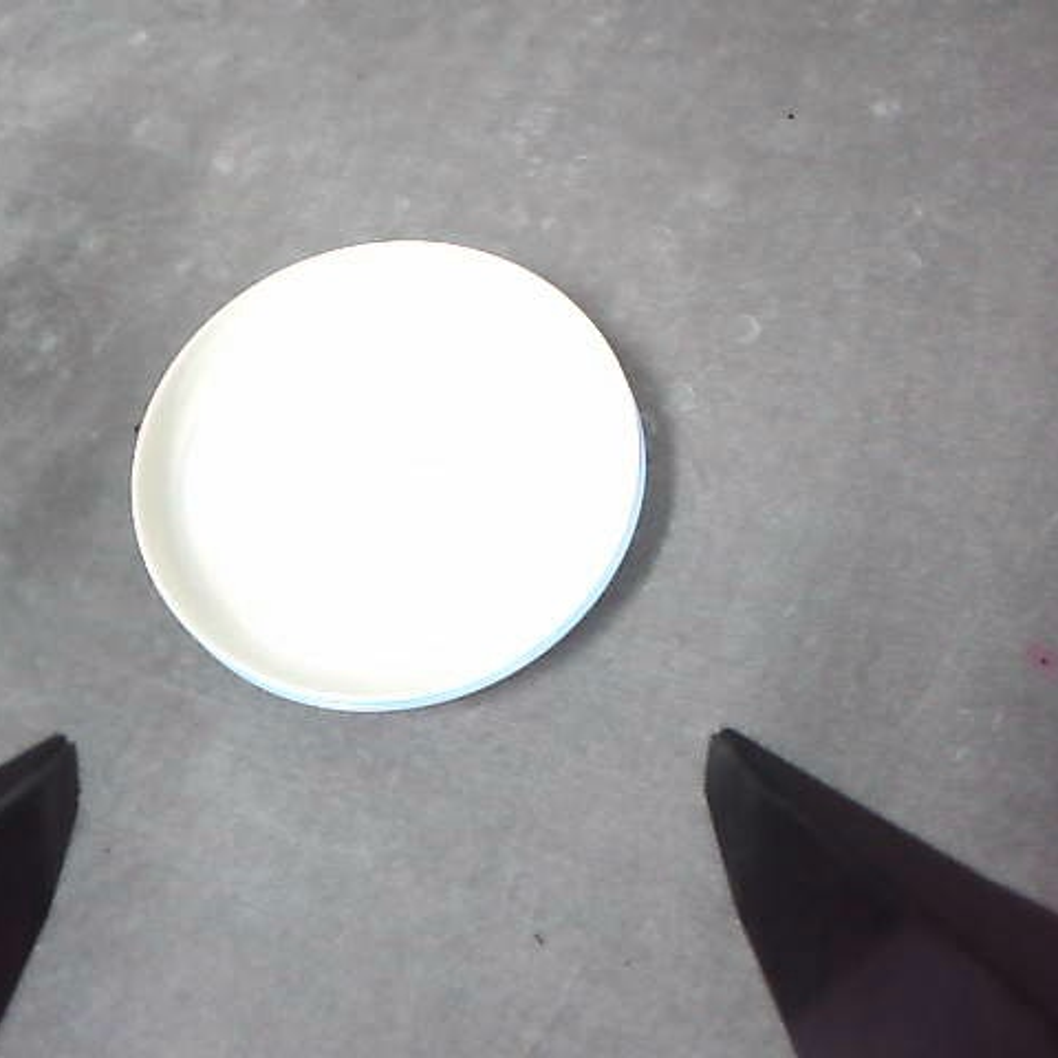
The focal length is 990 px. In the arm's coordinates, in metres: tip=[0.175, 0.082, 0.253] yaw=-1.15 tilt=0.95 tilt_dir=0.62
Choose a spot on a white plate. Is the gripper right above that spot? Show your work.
White plate: at (391, 472)
Where the gripper would land: (585, 998)
Error right in the picture ≈ -0.060 m
Error up in the picture ≈ 0.199 m
Picture right, in the arm's axes = (cos(yaw), sin(yaw)) = (cos(-1.15), sin(-1.15)) = (0.408, -0.913)
Picture up, in the arm's axes = (-sin(yaw), cos(yaw)) = (0.913, 0.408)
Move = error right · picture right + error up · picture up = -0.060 · (0.408, -0.913) + 0.199 · (0.913, 0.408) = (0.157, 0.136) m
Goal = tip + move = (0.175, 0.082) + (0.157, 0.136) = (0.332, 0.218) m
Length of the move = √(0.157² + 0.136²) = 0.208 m
Lined up (within 0.02 m)? 0.208 ≥ 0.02, so no
